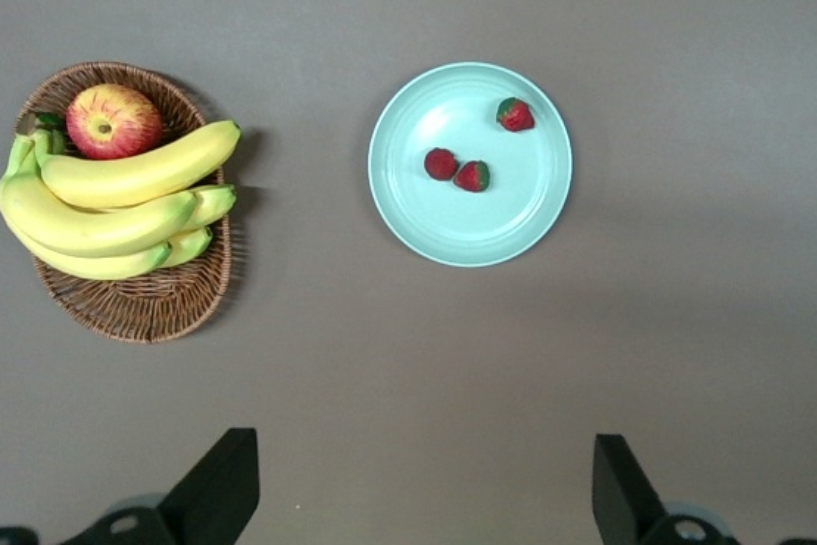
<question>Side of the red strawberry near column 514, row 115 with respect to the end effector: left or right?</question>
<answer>right</answer>
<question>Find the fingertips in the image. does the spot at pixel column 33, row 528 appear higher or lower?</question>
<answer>lower</answer>
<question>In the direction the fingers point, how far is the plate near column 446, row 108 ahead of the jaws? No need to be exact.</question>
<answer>42 centimeters</answer>
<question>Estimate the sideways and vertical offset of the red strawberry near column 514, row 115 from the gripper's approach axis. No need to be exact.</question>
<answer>6 centimeters right; 16 centimeters up</answer>
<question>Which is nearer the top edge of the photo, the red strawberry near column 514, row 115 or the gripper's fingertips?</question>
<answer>the red strawberry near column 514, row 115</answer>
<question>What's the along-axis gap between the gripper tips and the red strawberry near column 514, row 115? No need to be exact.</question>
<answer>39 centimeters</answer>
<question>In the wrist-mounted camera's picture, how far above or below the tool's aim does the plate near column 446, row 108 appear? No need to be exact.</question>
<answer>17 centimeters up</answer>
